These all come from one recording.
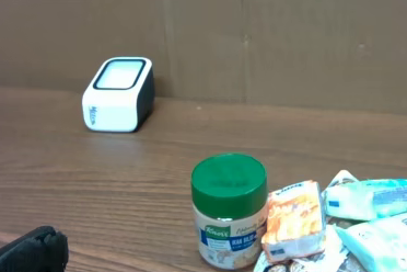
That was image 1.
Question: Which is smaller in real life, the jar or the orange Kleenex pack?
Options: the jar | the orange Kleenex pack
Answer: the orange Kleenex pack

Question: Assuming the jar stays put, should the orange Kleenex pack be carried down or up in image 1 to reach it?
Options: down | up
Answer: up

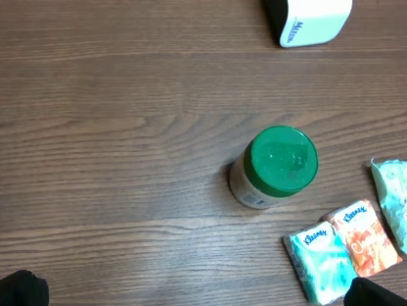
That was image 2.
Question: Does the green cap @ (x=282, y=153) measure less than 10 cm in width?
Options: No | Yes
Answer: Yes

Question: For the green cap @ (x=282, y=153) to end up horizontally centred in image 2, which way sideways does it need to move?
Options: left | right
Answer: left

